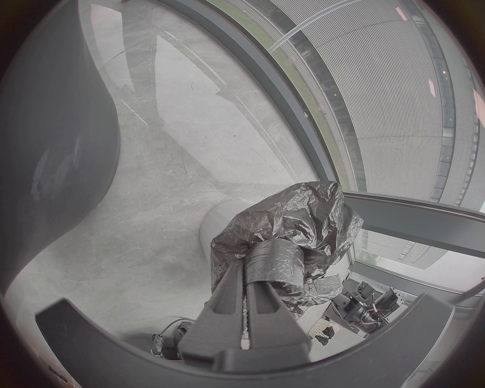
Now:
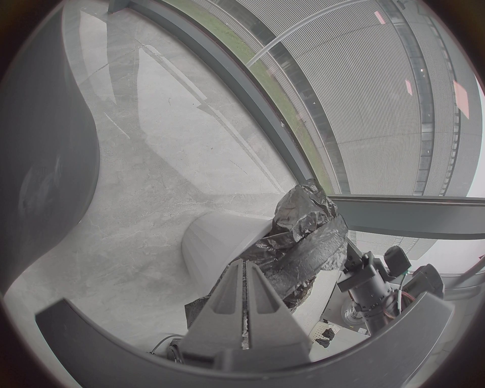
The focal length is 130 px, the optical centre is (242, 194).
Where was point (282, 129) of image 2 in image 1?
[305, 119]
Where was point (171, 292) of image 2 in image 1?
[185, 276]
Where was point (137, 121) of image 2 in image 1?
[159, 106]
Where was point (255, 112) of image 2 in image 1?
[278, 101]
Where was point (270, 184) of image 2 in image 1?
[290, 175]
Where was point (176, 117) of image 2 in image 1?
[198, 102]
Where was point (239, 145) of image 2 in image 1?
[261, 133]
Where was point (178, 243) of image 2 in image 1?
[196, 229]
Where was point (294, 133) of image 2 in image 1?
[317, 124]
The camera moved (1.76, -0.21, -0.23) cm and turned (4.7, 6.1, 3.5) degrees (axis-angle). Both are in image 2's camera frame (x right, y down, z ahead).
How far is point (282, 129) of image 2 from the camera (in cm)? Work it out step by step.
Same point in image 1: (305, 119)
Lens distortion: too large to triangulate
Estimated depth: about 46.5 cm
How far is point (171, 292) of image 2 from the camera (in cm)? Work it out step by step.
Same point in image 1: (185, 276)
Lens distortion: too large to triangulate
Estimated depth: about 27.6 cm
